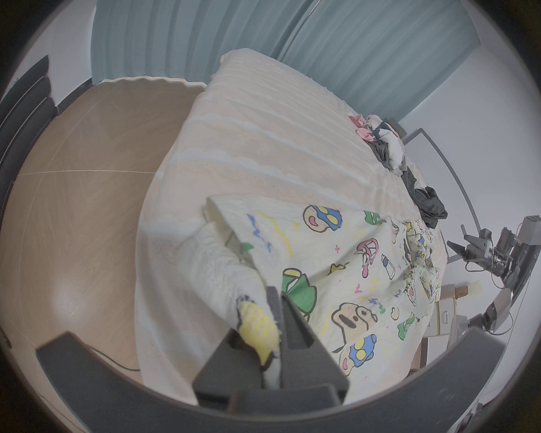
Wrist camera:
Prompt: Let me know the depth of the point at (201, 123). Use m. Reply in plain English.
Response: Seen from the camera, the point at (201, 123) lies at a depth of 0.16 metres.

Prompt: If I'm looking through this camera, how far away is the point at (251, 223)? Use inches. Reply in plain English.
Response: Relative to the camera, the point at (251, 223) sits at a depth of 4 inches.

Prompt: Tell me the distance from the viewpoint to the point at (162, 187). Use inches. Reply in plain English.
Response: The distance from the camera to the point at (162, 187) is 4 inches.

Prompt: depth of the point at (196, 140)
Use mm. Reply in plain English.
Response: From where the picture was taken, the point at (196, 140) is about 142 millimetres away.

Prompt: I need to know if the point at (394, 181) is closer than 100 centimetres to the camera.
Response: Yep.

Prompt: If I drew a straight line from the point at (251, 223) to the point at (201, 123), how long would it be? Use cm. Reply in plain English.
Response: Measured in 3D, the distance from the point at (251, 223) to the point at (201, 123) is 16 centimetres.

